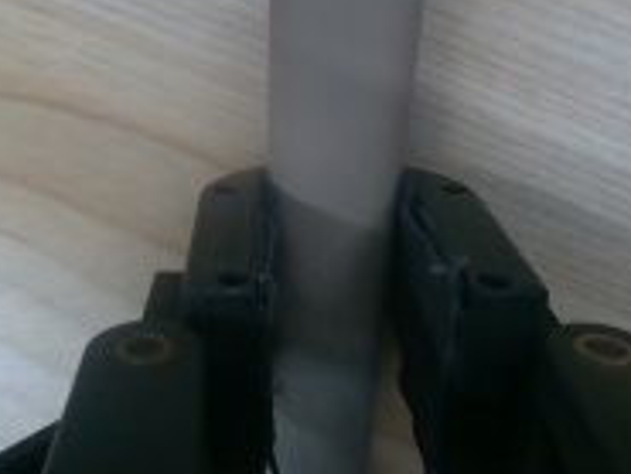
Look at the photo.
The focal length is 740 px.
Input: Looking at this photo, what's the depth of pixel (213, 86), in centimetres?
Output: Around 11.8 cm.
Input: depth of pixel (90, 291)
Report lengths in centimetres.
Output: Around 11.6 cm.
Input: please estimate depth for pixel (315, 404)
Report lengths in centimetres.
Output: Around 9.0 cm.
